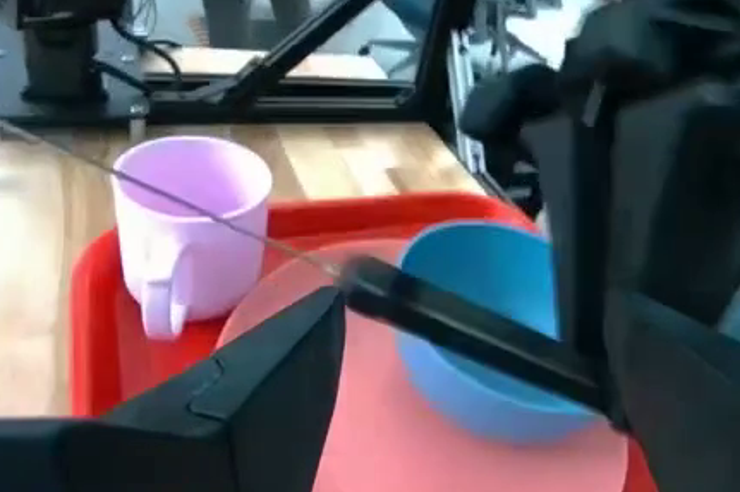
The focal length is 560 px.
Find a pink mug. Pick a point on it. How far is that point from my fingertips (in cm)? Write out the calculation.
Where the fingertips would meet: at (484, 317), depth: about 11.0 cm
Pink mug: at (189, 225), depth: about 29.3 cm
Ahead = object depth - fingertip depth = 29.3 - 11.0 = 18.3 cm
Right of the fingertips: about -13.9 cm
Down from the fingertips: about -1.7 cm
Straight-line distance = sqrt(ahead^2 + right^2 + down^2) = sqrt(18.3^2 + (-13.9)^2 + (-1.7)^2) = 23.0 cm
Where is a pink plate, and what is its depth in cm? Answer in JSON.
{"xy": [378, 439], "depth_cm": 30.9}
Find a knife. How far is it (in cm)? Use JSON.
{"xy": [464, 328], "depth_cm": 12.5}
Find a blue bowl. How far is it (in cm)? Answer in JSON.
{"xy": [464, 251], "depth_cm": 37.1}
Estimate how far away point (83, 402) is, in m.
0.27
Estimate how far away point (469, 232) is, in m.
0.37
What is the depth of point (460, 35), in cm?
59.4
